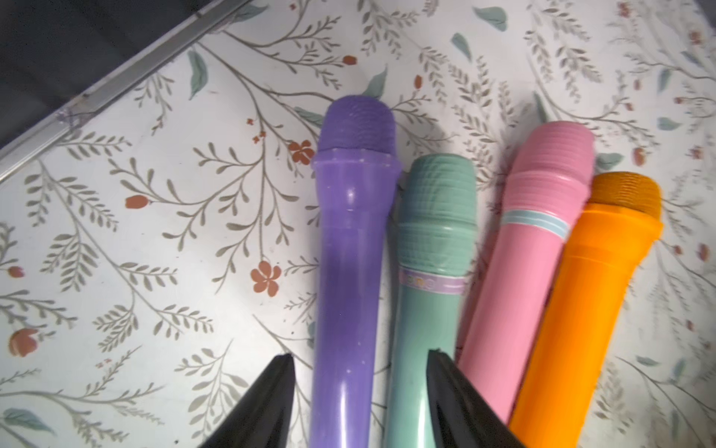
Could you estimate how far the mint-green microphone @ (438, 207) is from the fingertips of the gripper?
82 mm
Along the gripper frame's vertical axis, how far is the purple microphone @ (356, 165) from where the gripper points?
up by 58 mm
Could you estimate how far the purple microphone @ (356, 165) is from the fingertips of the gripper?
79 mm
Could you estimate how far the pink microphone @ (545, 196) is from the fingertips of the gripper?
145 mm
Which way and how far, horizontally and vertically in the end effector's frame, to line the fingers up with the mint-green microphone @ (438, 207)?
right by 43 mm, then up by 35 mm
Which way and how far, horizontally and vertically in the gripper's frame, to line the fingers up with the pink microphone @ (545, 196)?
right by 116 mm, then up by 32 mm
